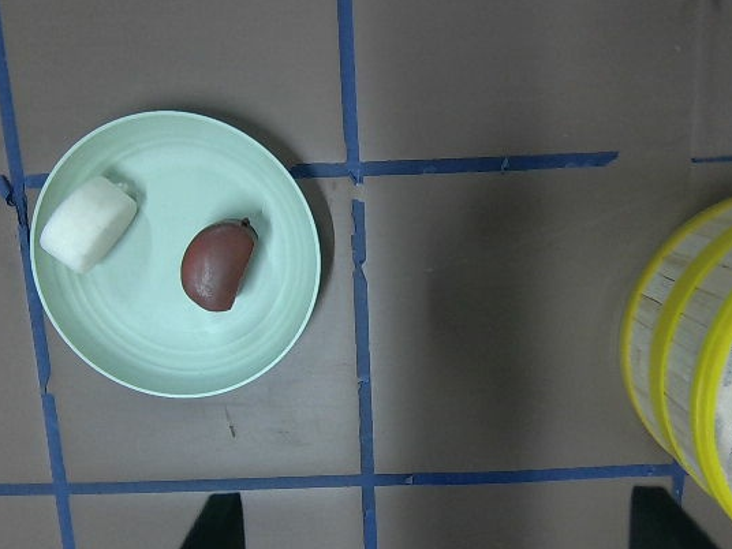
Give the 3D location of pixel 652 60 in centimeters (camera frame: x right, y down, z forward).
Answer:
(19.6, -14.7, 43.1)

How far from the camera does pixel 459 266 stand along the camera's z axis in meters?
0.461

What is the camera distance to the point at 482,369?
18.67 inches

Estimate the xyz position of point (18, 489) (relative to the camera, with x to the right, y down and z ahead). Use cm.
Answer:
(-27.4, 17.0, 50.4)

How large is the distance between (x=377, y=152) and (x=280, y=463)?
0.249 metres

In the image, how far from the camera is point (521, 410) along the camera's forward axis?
47.9 cm

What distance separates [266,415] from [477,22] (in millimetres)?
323

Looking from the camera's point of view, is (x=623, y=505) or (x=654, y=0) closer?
(x=654, y=0)

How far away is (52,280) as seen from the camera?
0.451 metres

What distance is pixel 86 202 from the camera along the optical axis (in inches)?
16.50

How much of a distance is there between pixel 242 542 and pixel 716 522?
0.478 meters

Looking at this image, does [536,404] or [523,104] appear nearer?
[523,104]

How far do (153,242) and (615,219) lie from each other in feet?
1.089

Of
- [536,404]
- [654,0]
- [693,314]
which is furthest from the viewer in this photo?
[536,404]

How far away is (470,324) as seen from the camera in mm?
468

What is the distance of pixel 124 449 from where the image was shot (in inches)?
19.49

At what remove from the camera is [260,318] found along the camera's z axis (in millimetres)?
466

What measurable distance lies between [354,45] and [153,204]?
0.179 meters

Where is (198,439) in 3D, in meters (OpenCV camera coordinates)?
(-0.129, 0.127, 0.492)

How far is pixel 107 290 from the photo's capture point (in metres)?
0.465

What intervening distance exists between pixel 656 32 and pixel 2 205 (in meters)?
0.475

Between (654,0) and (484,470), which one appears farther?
(484,470)

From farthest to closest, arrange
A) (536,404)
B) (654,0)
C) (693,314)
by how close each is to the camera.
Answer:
1. (536,404)
2. (654,0)
3. (693,314)
